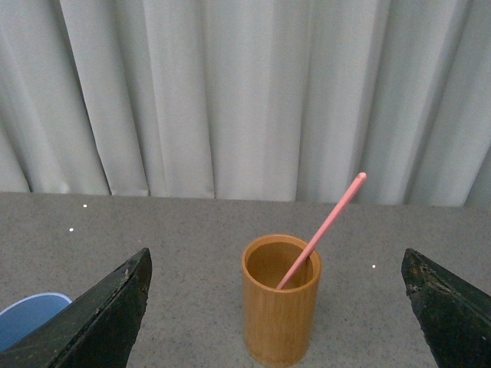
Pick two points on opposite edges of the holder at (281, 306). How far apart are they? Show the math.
Real span ≈ 7.2 cm
Opposite edges: (243, 301), (315, 301)
Span in pixels = 315 - 243 = 72 px
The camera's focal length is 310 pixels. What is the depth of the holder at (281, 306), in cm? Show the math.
Depth = focal length * real span / span in pixels = 310 * 7.2 / 72 = 31.0 cm
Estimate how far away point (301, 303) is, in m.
0.287
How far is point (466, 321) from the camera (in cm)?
7.4
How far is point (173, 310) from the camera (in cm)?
40.2
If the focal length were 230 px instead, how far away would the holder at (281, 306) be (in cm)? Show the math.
Depth = focal length * real span / span in pixels = 230 * 7.2 / 72 = 23.0 cm
